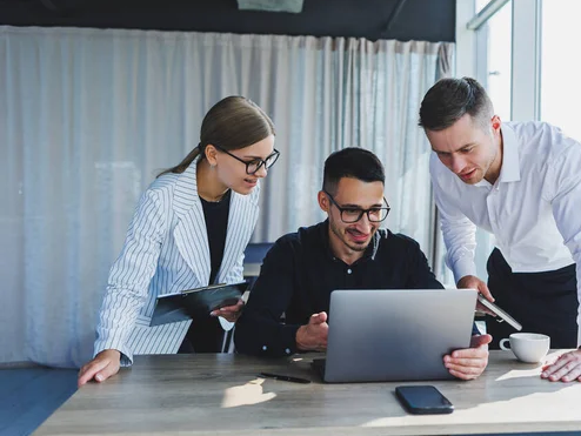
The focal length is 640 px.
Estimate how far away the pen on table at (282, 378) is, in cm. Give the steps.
Edge pixels: (259, 374), (310, 382)
Physical size across the view ≈ 12.4 cm
Size in the image = √((310 - 259)² + (382 - 374)²) = 52 px
Depth = focal length × physical size / size in the image = 640 × 12.4 / 52 = 152.6 cm
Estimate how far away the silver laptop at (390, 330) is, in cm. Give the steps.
Edge pixels: (328, 336), (472, 335)
Physical size across the view ≈ 32.5 cm
Size in the image = √((472 - 328)² + (336 - 335)²) = 144 px
Depth = focal length × physical size / size in the image = 640 × 32.5 / 144 = 144.4 cm
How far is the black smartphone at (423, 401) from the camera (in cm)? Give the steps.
Edge pixels: (397, 399), (448, 399)
Physical size across the view ≈ 10.5 cm
Size in the image = 448 - 397 = 51 px
Depth = focal length × physical size / size in the image = 640 × 10.5 / 51 = 131.8 cm
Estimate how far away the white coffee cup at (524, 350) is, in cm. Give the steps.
Edge pixels: (499, 344), (549, 349)
Physical size across the view ≈ 13.4 cm
Size in the image = √((549 - 499)² + (349 - 344)²) = 50 px
Depth = focal length × physical size / size in the image = 640 × 13.4 / 50 = 171.5 cm
